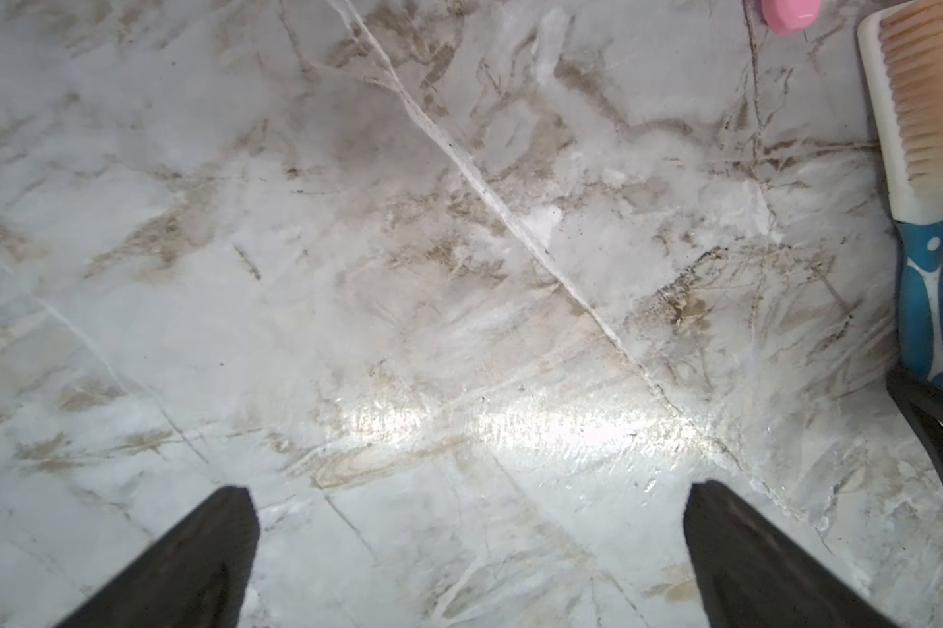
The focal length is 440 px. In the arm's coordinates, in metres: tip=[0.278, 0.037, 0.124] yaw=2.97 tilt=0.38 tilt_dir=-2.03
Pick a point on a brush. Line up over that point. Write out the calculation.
Brush: pixel (937, 106)
Where the gripper would land: (445, 344)
Gap right in the picture: about 0.213 m
Gap up in the picture: about 0.099 m
Picture right, in the arm's axes = (cos(yaw), sin(yaw)) = (cos(2.97), sin(2.97)) = (-0.985, 0.171)
Picture up, in the arm's axes = (-sin(yaw), cos(yaw)) = (-0.171, -0.985)
Move = gap right * picture right + gap up * picture up = 0.213 * (-0.985, 0.171) + 0.099 * (-0.171, -0.985) = (-0.227, -0.061) m
New position = tip + move = (0.278, 0.037) + (-0.227, -0.061) = (0.051, -0.024) m
Length of the move = sqrt((-0.227)^2 + (-0.061)^2) = 0.235 m
Lined up already (within 0.02 m)? 0.235 >= 0.02, so no
